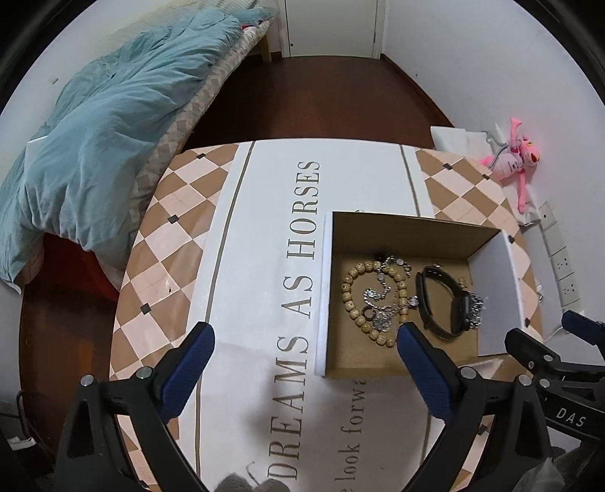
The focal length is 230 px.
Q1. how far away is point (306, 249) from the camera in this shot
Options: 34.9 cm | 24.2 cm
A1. 24.2 cm

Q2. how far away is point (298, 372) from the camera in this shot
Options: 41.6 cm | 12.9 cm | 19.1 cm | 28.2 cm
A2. 19.1 cm

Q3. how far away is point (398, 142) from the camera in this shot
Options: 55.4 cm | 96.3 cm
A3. 96.3 cm

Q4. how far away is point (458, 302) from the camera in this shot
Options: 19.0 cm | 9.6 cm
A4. 19.0 cm

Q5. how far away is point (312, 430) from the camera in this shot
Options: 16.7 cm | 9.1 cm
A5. 16.7 cm

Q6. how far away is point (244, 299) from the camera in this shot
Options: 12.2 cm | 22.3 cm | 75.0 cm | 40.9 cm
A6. 22.3 cm

